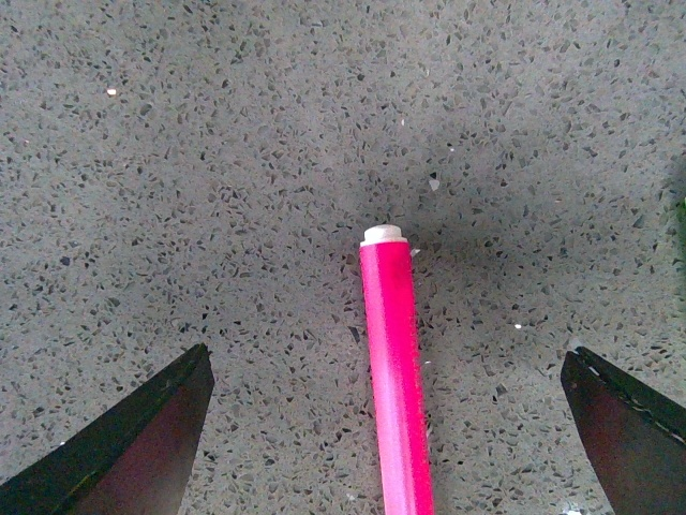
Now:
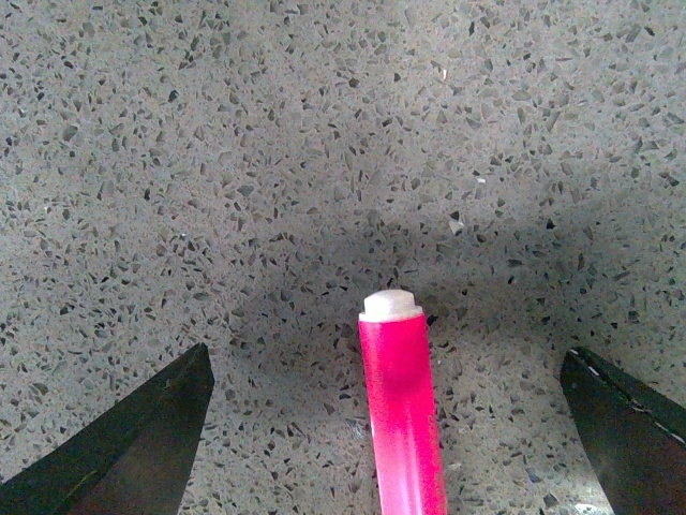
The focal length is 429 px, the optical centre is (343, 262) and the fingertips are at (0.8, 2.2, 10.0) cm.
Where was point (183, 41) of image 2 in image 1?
[235, 44]
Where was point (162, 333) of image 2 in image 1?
[210, 260]
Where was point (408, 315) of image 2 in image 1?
[397, 240]
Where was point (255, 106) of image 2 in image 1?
[287, 93]
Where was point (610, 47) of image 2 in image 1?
[548, 56]
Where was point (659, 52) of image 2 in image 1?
[583, 60]
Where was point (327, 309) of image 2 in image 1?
[336, 243]
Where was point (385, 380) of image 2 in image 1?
[379, 287]
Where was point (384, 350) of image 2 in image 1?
[378, 264]
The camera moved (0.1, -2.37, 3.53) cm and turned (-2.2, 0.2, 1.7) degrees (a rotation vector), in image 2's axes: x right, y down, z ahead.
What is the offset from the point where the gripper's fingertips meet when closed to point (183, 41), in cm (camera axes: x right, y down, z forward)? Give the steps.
In image 1: (235, 44)
Lens distortion: small
Corrected for the turn = (235, 44) rotated by (2.2, -0.2, -1.7) degrees = (224, 26)
Shift in x = 224 − 183 = 41 px
Pixels from centre = 224 − 343 = -119 px
Depth = (focal length × move right − pixels from centre × move ahead) / shift = (429 × 0.1 − (-119) × 3.53) / 41 = (42.9 − (-420.07)) / 41 = 462.97 / 41 = 11.3 cm
Right of the camera = (x − centre x) × depth / focal length = (183 − 343) × 11.3 / 429 = -4.2 cm
Down from the camera = (y − centre y) × depth / focal length = (41 − 262) × 11.3 / 429 = -5.8 cm
Offset = (right, down, depth) − fingertips = (-4.2, -5.8, 11.3) − (0.8, 2.2, 10.0) = (-5.0, -8.0, 1.3) cm
Between the fingers? no
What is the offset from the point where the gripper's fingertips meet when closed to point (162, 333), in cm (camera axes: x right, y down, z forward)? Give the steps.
In image 1: (210, 260)
Lens distortion: small
Corrected for the turn = (210, 260) rotated by (2.2, -0.2, -1.7) degrees = (208, 247)
Shift in y = 247 − 333 = -86 px
Pixels from centre = 247 − 262 = -15 px
Depth = (focal length × move down − pixels from centre × move ahead) / shift = (429 × (-2.37) − (-15) × 3.53) / (-86) = (-1016.73 − (-52.95)) / (-86) = -963.78 / (-86) = 11.2 cm
Right of the camera = (x − centre x) × depth / focal length = (162 − 343) × 11.2 / 429 = -4.7 cm
Down from the camera = (y − centre y) × depth / focal length = (333 − 262) × 11.2 / 429 = 1.9 cm
Offset = (right, down, depth) − fingertips = (-4.7, 1.9, 11.2) − (0.8, 2.2, 10.0) = (-5.5, -0.3, 1.2) cm
Between the fingers? no
